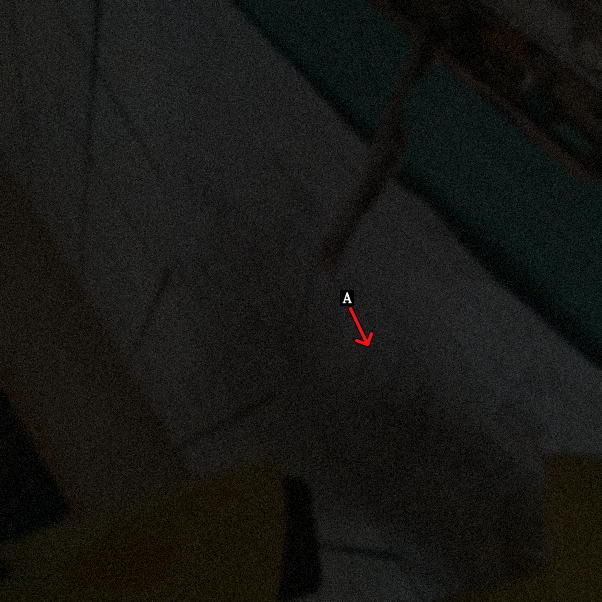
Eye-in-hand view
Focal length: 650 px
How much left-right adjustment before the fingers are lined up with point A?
Left 1.4 cm.
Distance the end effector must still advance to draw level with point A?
13.5 cm.
